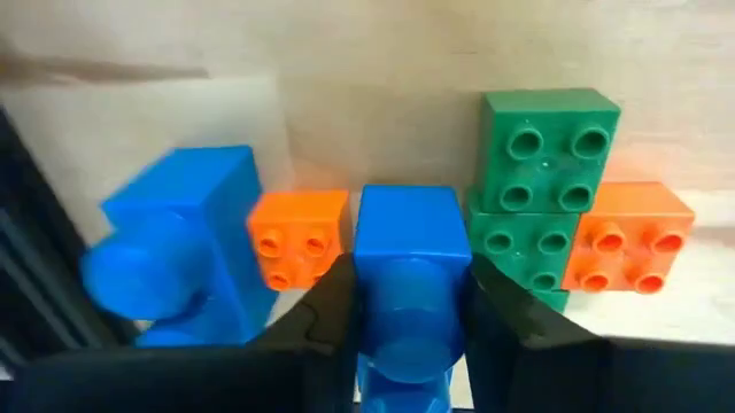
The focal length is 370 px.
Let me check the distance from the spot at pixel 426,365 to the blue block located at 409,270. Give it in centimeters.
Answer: 2.2 cm
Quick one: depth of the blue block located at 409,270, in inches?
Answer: 3.6 in
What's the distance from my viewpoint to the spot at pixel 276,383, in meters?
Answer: 0.036 m
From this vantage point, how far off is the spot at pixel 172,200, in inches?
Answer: 4.1 in
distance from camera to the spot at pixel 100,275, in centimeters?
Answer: 9.6 cm
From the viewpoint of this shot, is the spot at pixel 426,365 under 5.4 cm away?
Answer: no
